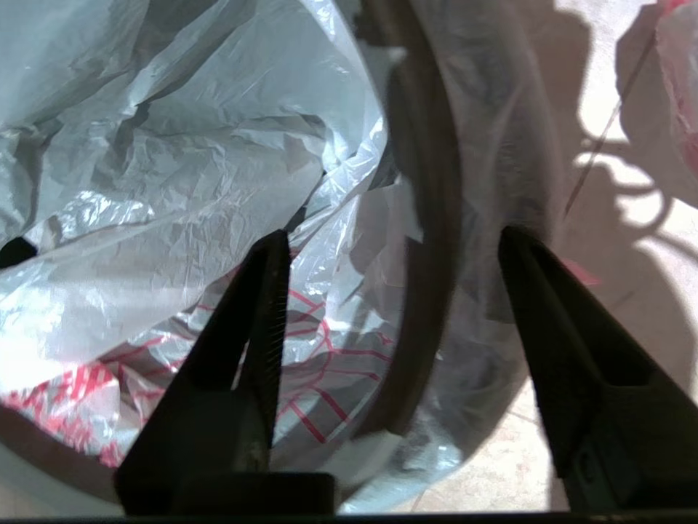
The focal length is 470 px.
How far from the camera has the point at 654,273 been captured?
0.350 meters

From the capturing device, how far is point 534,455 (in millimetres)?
448

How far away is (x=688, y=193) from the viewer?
32.3 centimetres

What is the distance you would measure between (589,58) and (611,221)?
0.393ft

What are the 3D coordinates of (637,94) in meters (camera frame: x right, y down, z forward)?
(0.196, -0.114, 0.309)

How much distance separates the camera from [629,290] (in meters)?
0.362

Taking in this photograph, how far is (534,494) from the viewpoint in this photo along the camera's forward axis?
18.30 inches

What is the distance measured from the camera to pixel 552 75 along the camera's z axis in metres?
0.325

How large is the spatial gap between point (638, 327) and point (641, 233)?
0.080 m

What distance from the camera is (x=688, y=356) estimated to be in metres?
0.364

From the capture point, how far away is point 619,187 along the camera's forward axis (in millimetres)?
337

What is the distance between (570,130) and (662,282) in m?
0.139

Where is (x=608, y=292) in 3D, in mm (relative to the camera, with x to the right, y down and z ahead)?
(209, 24, 368)

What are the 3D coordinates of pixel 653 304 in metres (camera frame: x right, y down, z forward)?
(0.240, 0.033, 0.359)

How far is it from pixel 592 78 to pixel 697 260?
0.157 metres

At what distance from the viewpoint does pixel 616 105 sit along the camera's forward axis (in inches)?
12.46
